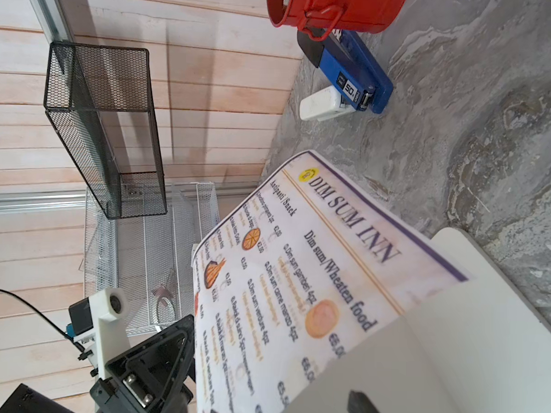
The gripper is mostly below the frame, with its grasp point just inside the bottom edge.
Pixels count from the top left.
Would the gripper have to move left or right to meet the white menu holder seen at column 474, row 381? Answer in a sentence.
To center on the white menu holder seen at column 474, row 381, the arm must translate right.
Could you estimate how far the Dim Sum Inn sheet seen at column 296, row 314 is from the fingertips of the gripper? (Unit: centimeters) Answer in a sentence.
The distance from the fingertips to the Dim Sum Inn sheet seen at column 296, row 314 is 3.5 cm.
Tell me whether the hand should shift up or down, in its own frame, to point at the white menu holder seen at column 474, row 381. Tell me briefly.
Move down.
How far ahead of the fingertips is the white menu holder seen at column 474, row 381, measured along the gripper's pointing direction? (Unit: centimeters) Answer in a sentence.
Along where the gripper points, the separation between its tips and the white menu holder seen at column 474, row 381 is 12.0 cm.
